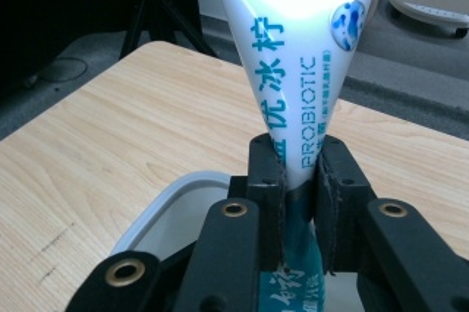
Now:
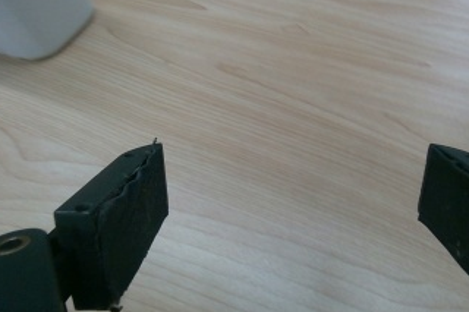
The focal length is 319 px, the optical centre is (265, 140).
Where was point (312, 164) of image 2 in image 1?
out of view
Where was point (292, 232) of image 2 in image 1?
out of view
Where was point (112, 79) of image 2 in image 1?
out of view
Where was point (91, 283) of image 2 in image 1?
on the gripper
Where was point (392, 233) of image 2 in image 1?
out of view
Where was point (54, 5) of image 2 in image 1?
out of view
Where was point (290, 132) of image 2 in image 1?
out of view
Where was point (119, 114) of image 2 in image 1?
out of view
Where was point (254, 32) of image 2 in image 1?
out of view
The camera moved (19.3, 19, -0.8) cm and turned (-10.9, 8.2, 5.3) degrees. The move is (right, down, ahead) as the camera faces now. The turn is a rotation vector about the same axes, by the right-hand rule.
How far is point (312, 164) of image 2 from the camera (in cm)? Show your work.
Match in image 1: out of view, so can't triangulate
Estimated depth: about 18.4 cm
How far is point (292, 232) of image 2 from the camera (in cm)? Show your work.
Match in image 1: out of view, so can't triangulate
Estimated depth: about 16.3 cm
